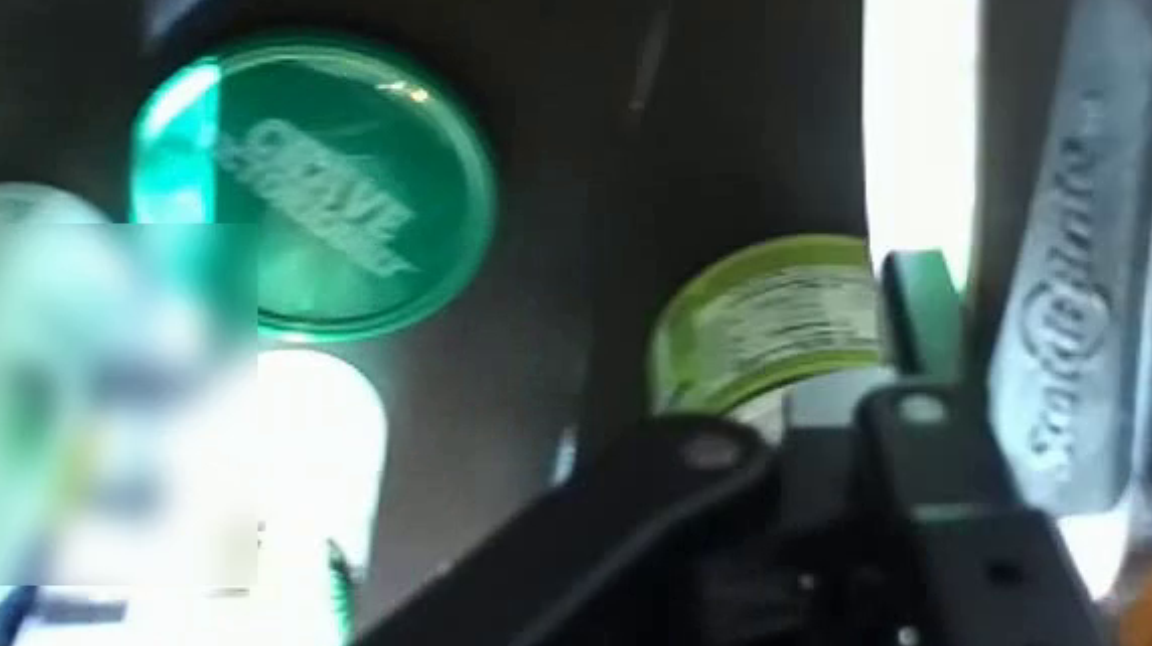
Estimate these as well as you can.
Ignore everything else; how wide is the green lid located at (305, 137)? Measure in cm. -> The real width of the green lid located at (305, 137) is roughly 8.7 cm.
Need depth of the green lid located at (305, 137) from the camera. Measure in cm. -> The green lid located at (305, 137) is at a depth of 35.3 cm.
